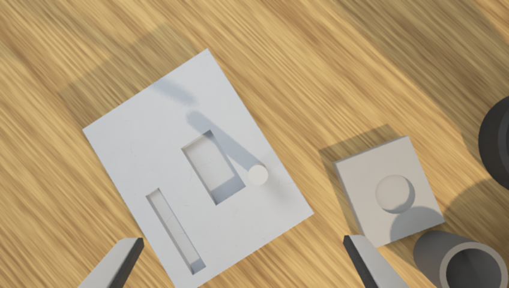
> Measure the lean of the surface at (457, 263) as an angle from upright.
89 degrees
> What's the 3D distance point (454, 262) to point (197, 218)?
21.2 cm
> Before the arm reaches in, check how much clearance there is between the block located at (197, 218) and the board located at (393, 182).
3.4 cm
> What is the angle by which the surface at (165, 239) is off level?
0 degrees
